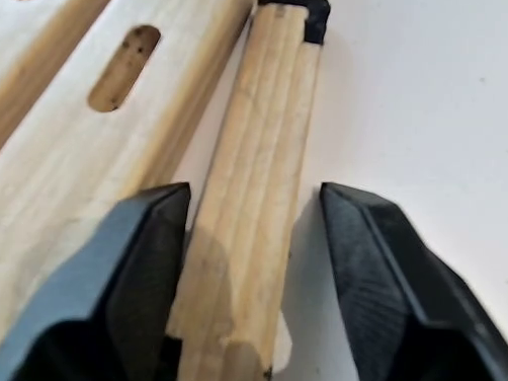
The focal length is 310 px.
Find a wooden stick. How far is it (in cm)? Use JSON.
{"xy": [229, 296], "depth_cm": 7.9}
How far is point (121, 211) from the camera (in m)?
0.07
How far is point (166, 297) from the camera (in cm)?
7.9
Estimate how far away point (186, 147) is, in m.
0.11
